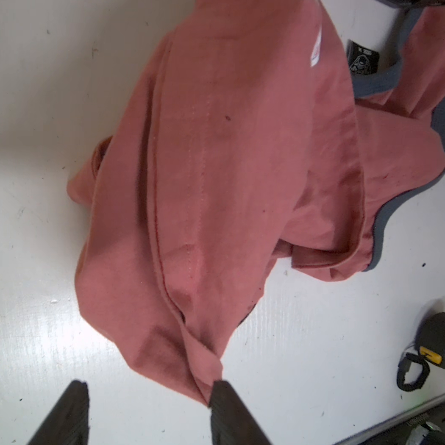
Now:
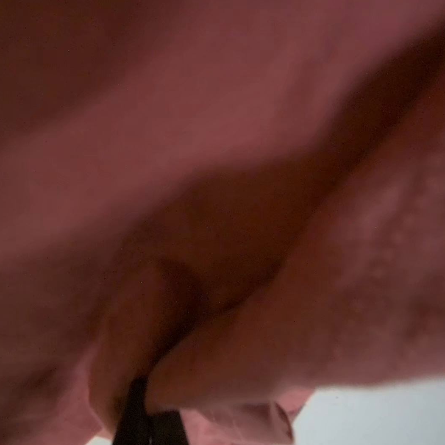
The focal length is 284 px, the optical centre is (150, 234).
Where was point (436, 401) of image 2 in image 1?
[314, 347]
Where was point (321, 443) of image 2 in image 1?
[260, 368]
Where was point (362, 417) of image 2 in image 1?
[281, 352]
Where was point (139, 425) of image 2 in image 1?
on the gripper
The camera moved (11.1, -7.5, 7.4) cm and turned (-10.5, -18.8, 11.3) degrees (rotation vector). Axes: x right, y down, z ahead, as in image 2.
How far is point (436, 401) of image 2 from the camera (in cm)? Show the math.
Match in image 1: (314, 347)
Lens distortion: small, but non-square pixels can throw off triangulation
Depth by eye ≈ 16.6 cm
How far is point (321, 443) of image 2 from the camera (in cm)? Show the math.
Match in image 1: (260, 368)
Lens distortion: small, but non-square pixels can throw off triangulation
Depth by eye ≈ 17.2 cm
